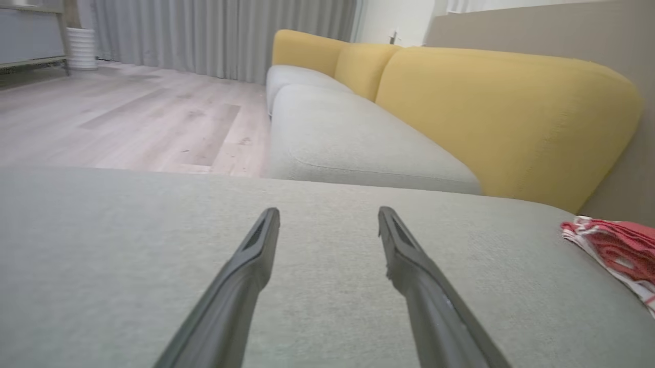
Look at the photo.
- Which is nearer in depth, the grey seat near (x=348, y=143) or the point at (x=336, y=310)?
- The point at (x=336, y=310)
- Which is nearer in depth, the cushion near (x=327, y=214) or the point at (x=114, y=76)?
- The cushion near (x=327, y=214)
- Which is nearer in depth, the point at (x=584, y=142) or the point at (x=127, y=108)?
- The point at (x=584, y=142)
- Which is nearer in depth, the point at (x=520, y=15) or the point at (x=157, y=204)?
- The point at (x=157, y=204)
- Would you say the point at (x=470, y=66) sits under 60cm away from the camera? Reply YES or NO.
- NO
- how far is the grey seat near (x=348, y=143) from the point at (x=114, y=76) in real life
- 277.9cm
